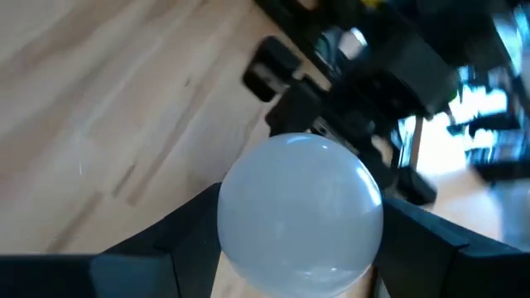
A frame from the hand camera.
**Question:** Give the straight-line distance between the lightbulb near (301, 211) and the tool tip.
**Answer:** ~0.031 m

